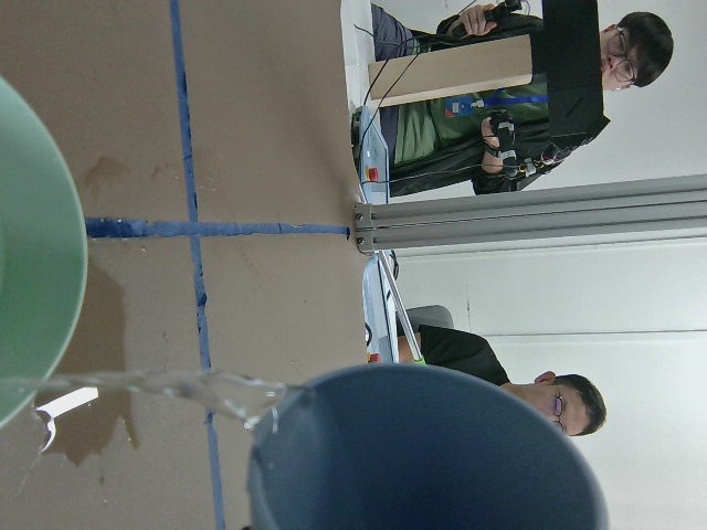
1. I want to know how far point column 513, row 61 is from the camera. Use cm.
122.8cm
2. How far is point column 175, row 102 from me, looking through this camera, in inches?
12.7in
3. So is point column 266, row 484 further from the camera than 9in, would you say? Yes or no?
no
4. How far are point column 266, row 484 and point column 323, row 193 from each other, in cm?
45.4cm
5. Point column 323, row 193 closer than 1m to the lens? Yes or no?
yes
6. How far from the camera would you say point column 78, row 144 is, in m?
0.246m
